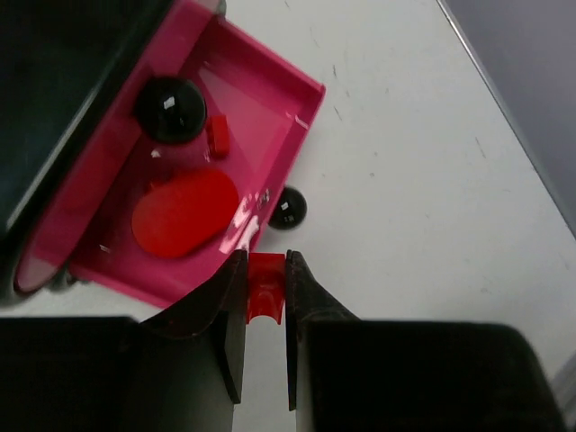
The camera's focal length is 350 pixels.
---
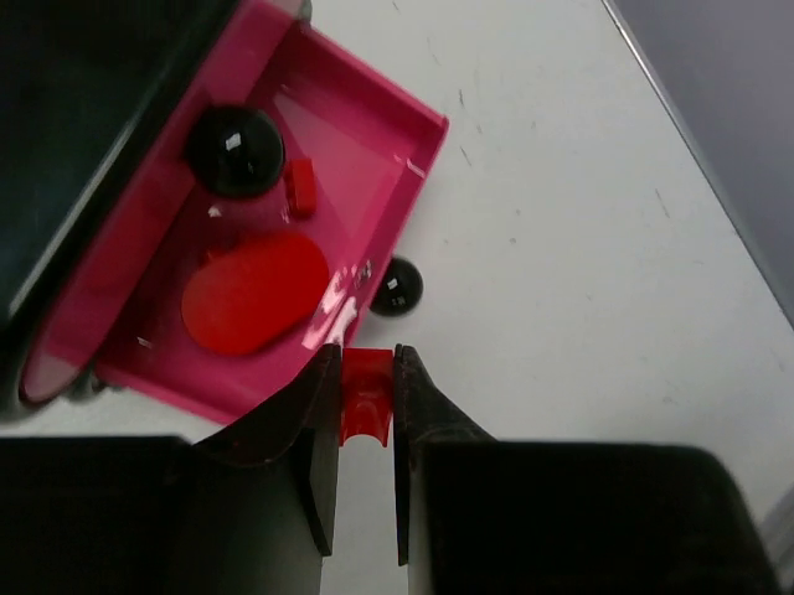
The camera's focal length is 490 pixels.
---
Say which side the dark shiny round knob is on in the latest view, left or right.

left

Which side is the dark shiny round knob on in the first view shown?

left

